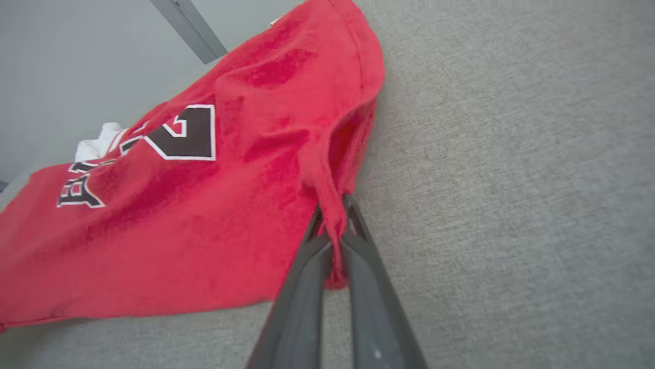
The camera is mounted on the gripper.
Is the spot at pixel (255, 105) farther from the camera than the spot at pixel (178, 21), or is it the other way around?
A. the spot at pixel (255, 105)
B. the spot at pixel (178, 21)

B

Camera-to-spot at pixel (486, 32) range?
A. 0.17 metres
B. 0.09 metres

A

Could you estimate how far the spot at pixel (173, 350) is from the camera?
A. 0.06 metres
B. 0.13 metres
C. 0.09 metres
D. 0.20 metres

B

Camera distance of the spot at pixel (388, 32)?
A. 0.32 metres
B. 0.21 metres

B

What distance is the spot at pixel (555, 219) from the camera at?
A. 0.05 metres
B. 0.10 metres

B

How far away does the spot at pixel (195, 224) sit from the point where this was shot?
A. 0.15 metres
B. 0.04 metres
C. 0.28 metres
D. 0.08 metres

A

